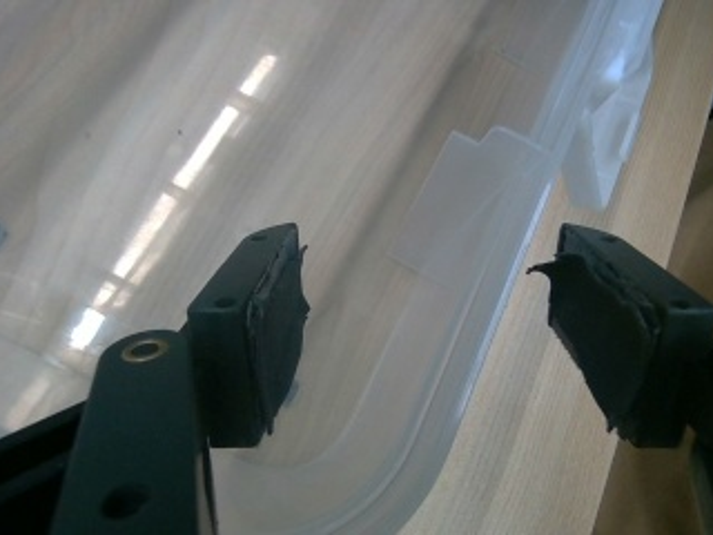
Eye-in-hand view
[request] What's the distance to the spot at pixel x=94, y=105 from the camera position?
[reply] 201 millimetres
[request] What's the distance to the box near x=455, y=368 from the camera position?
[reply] 186 millimetres
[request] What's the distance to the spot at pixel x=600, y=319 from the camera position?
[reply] 87 millimetres
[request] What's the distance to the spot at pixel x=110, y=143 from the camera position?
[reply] 197 millimetres
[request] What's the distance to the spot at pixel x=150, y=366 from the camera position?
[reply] 70 millimetres
